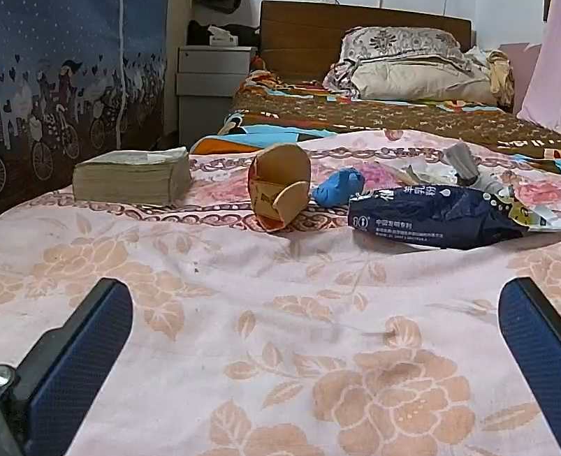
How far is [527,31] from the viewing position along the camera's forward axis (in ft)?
6.166

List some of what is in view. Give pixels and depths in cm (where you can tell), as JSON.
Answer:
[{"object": "pink floral quilt", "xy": [318, 346], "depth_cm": 17.9}, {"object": "dark blue snack bag", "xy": [440, 214], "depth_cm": 25.9}, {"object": "small blue scrap", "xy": [338, 187]}, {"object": "thick book", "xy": [134, 176], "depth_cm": 34.2}, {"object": "bed", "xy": [388, 107]}]

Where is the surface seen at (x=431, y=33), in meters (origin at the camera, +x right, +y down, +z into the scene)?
(0.851, -1.082, 2.140)

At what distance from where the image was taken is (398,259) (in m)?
0.256

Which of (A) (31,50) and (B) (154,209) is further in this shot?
(A) (31,50)

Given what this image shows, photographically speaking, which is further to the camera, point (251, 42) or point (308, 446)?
point (251, 42)

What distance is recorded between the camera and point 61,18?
867 mm

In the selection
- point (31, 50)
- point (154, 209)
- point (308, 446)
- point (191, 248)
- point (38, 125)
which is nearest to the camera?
point (308, 446)

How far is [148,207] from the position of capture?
13.30 inches

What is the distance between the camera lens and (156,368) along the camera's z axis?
0.161 meters

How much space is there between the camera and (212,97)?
2.283 meters

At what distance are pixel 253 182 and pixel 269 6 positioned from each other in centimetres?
254.7

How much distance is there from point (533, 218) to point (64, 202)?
357mm

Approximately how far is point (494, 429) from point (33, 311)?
203mm

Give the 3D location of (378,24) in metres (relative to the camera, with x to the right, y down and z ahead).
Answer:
(0.616, -1.281, 2.458)

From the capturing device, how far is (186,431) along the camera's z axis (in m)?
0.134

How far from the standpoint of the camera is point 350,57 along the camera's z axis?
88.06 inches

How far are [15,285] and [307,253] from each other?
176 millimetres
